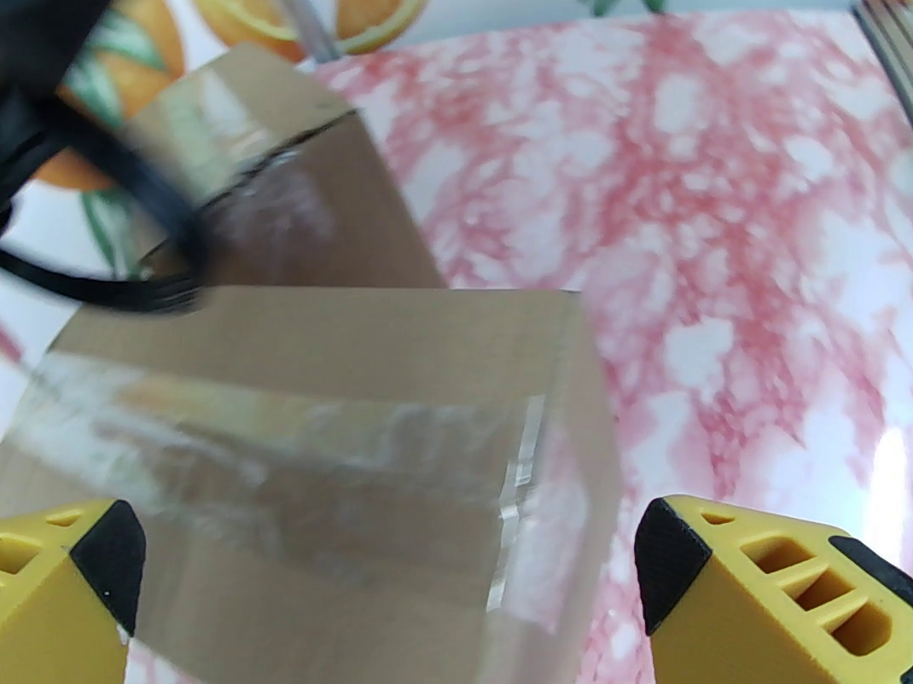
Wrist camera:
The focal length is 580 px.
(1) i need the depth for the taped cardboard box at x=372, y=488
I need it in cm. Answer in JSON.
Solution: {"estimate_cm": 13.3}
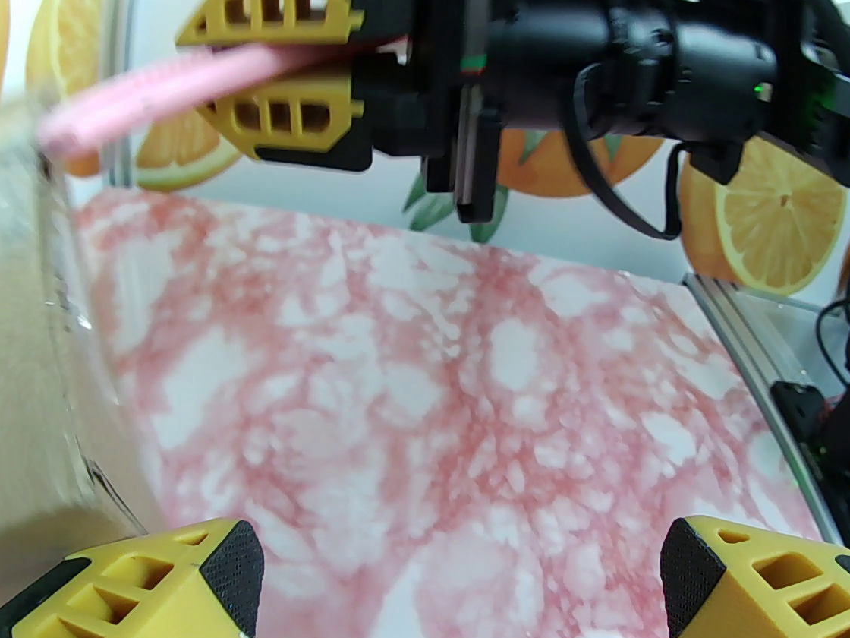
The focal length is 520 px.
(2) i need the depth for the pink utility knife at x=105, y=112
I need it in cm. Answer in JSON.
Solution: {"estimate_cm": 8.3}
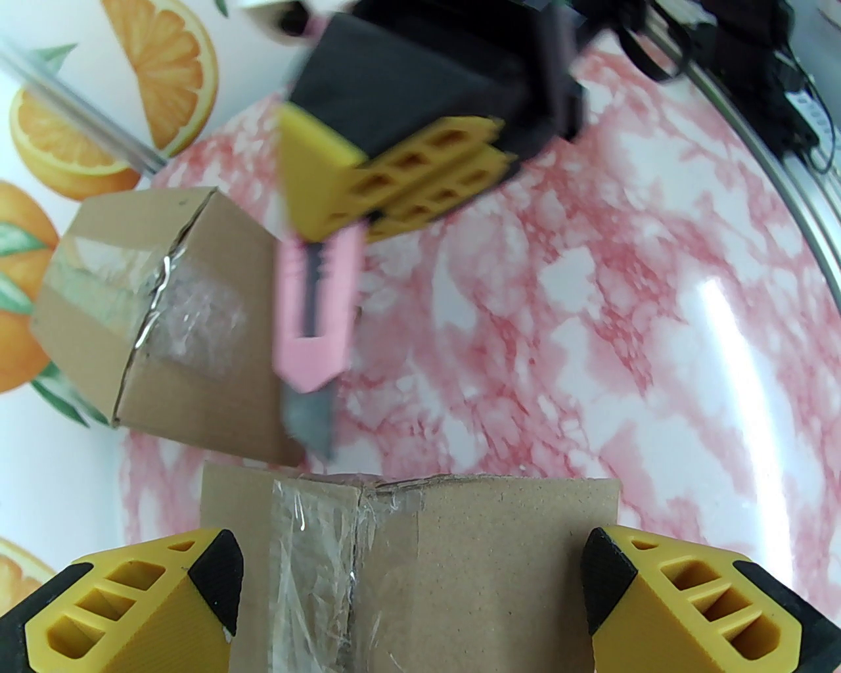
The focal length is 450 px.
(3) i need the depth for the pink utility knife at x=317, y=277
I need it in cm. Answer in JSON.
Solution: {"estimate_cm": 13.1}
